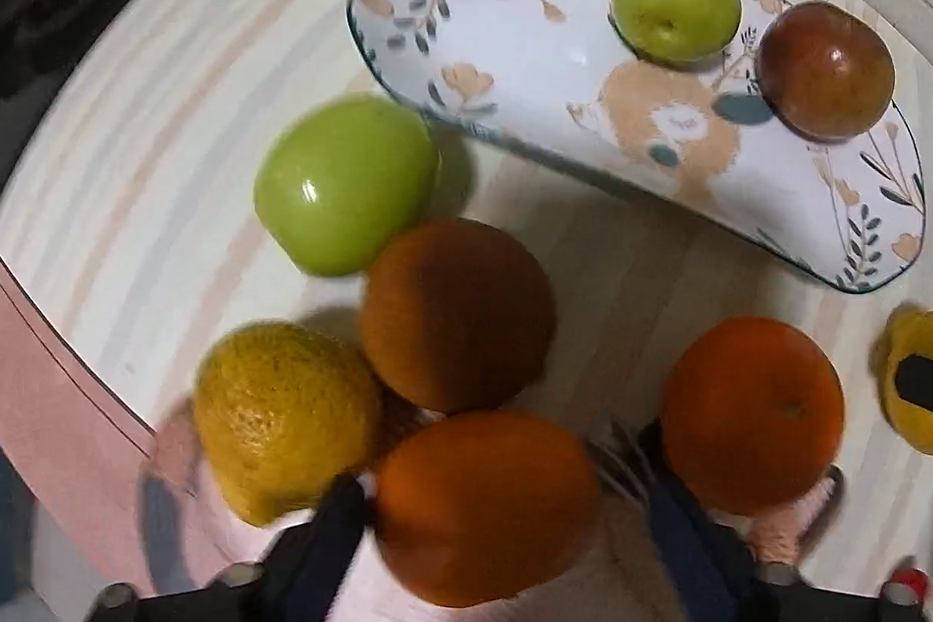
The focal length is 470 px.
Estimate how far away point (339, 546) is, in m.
0.087
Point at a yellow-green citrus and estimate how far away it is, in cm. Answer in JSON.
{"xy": [286, 420], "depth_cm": 10.4}
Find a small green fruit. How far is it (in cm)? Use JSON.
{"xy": [676, 3], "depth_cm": 12.7}
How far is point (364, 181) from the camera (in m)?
0.115
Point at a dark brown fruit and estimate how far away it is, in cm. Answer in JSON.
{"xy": [457, 314], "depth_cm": 11.1}
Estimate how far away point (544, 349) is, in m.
0.126
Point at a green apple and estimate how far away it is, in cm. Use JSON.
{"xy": [343, 184], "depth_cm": 11.3}
